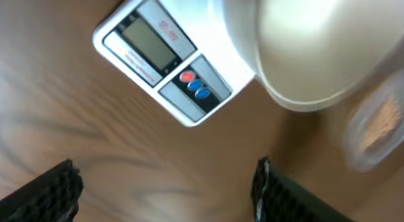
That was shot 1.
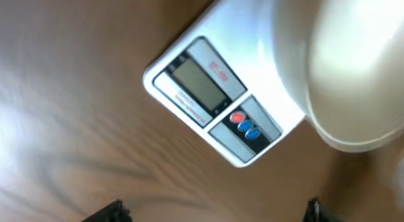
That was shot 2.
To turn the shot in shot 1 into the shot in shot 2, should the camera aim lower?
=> No
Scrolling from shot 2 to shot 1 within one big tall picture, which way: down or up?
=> Down
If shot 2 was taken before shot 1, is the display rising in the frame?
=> Yes
